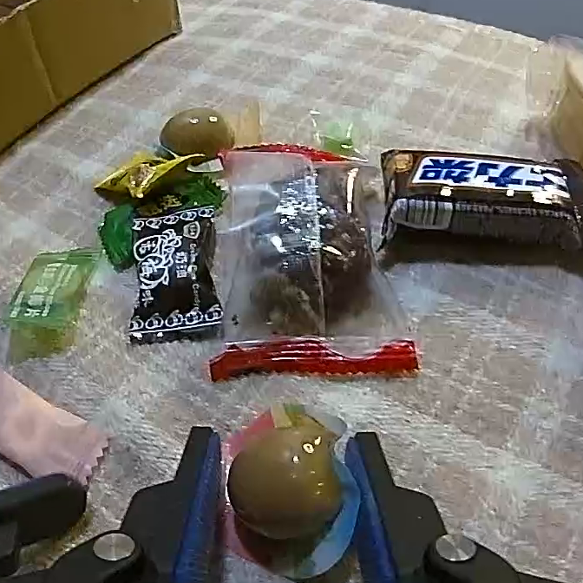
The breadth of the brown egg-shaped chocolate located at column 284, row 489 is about 2.3 centimeters.
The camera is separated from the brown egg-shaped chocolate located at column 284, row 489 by 10.0 centimeters.
